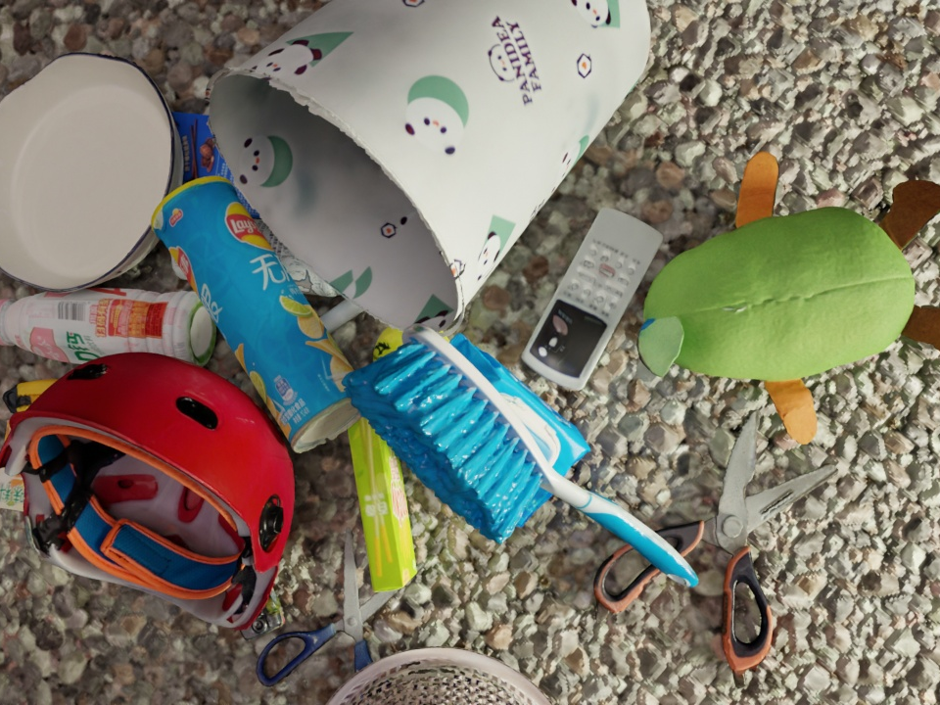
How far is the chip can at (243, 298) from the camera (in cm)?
67.1
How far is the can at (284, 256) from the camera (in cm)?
75.4
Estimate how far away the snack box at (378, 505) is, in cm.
71.4
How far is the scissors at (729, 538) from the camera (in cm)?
71.8
